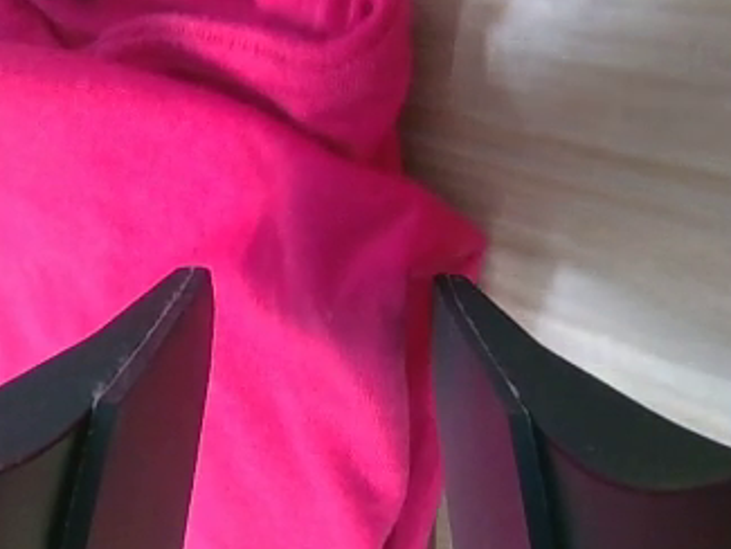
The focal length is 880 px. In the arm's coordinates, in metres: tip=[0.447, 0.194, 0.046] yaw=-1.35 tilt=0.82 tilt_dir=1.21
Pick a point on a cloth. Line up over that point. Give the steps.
Cloth: pixel (25, 151)
Where the gripper would land: (324, 284)
Gap right in the picture ≈ -0.084 m
Gap up in the picture ≈ 0.000 m
Picture right, in the arm's axes = (cos(yaw), sin(yaw)) = (cos(-1.35), sin(-1.35)) = (0.219, -0.976)
Picture up, in the arm's axes = (-sin(yaw), cos(yaw)) = (0.976, 0.219)
Move = gap right × picture right + gap up × picture up = -0.084 × (0.219, -0.976) + 0.000 × (0.976, 0.219) = (-0.018, 0.082) m
Goal = tip + move = (0.447, 0.194) + (-0.018, 0.082) = (0.429, 0.276) m
Length of the move = √((-0.018)² + 0.082²) = 0.084 m
Lined up before moving (within 0.02 m)? 0.084 ≥ 0.02, so no
